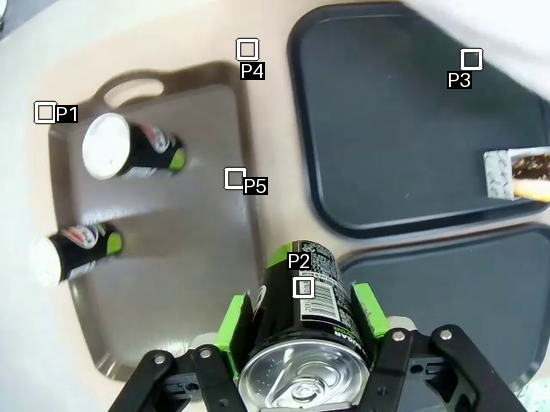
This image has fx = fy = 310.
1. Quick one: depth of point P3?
295 mm
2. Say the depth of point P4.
307 mm
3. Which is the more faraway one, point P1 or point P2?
point P1
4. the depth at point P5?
325 mm
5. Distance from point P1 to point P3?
550 mm
